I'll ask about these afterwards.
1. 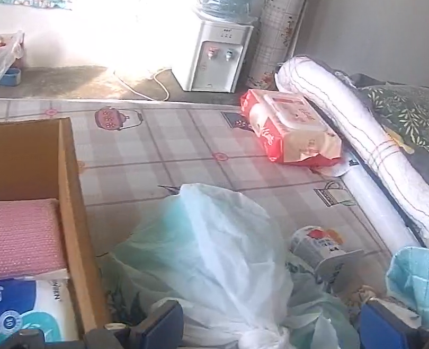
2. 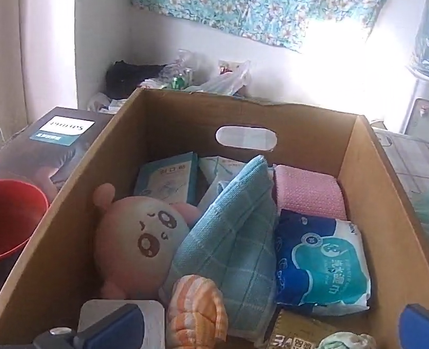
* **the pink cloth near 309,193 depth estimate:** 468 mm.
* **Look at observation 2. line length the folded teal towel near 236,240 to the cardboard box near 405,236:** 151 mm.
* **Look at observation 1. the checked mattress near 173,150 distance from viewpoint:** 582 mm.
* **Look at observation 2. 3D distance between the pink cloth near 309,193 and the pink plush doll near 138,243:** 231 mm.
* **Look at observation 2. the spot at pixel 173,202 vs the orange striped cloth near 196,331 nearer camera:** The orange striped cloth near 196,331.
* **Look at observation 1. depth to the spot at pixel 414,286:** 348 mm.
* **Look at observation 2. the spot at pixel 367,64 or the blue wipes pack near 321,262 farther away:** The spot at pixel 367,64.
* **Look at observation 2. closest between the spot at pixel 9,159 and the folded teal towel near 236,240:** The folded teal towel near 236,240.
